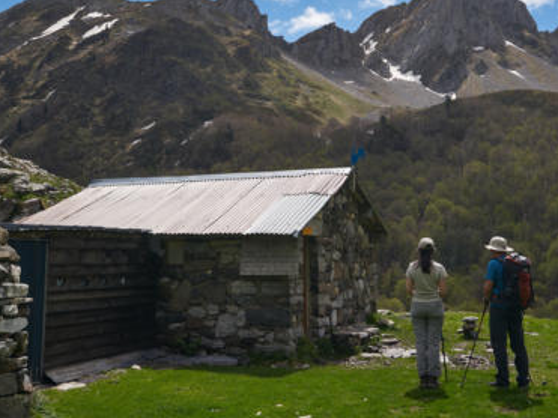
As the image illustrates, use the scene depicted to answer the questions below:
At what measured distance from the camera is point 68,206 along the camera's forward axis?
65.3 ft

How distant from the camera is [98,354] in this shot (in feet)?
48.4

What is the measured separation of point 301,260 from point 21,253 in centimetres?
681

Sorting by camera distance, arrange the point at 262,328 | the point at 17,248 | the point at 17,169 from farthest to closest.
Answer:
the point at 17,169 > the point at 262,328 > the point at 17,248

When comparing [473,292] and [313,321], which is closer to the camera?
[313,321]

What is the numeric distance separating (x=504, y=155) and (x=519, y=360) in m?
60.1

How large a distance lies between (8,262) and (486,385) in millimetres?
8865

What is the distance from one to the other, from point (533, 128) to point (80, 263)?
228 ft

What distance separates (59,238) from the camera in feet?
44.7

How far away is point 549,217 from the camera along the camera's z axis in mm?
52745

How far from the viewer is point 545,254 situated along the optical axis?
4634 cm

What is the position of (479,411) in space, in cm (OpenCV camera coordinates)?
(318, 319, 942)

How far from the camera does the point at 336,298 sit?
17.5m

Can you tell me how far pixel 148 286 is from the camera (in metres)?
16.5

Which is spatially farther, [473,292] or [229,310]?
[473,292]

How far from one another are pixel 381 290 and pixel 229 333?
27.9m

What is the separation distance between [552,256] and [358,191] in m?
31.1

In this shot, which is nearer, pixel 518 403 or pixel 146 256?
pixel 518 403

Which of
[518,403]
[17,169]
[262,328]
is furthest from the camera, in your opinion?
[17,169]

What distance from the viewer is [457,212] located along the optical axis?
52437 mm

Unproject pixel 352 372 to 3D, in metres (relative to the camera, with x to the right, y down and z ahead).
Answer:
(1.70, 3.73, 13.55)

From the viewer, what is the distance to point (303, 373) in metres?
13.5

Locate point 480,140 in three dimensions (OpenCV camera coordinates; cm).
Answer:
(2584, -884, 7260)
